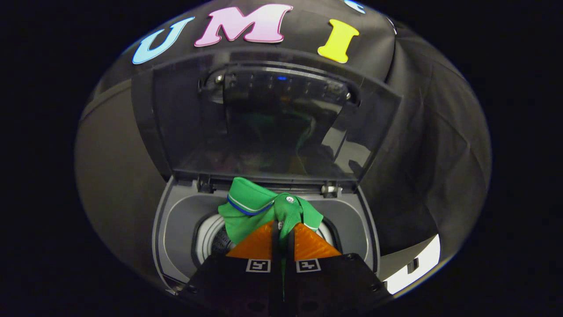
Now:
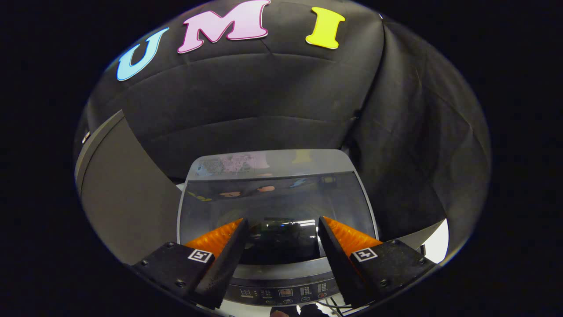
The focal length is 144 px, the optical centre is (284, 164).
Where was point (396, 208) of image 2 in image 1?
[388, 227]
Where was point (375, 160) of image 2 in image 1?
[370, 178]
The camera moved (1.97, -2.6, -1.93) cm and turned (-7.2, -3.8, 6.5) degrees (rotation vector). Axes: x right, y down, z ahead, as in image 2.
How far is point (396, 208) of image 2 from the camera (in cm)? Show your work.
Match in image 1: (388, 227)
Lens distortion: too large to triangulate
Depth by eye ≈ 55.4 cm
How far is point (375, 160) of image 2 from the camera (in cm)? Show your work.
Match in image 1: (370, 178)
Lens distortion: too large to triangulate
Depth by eye ≈ 66.9 cm
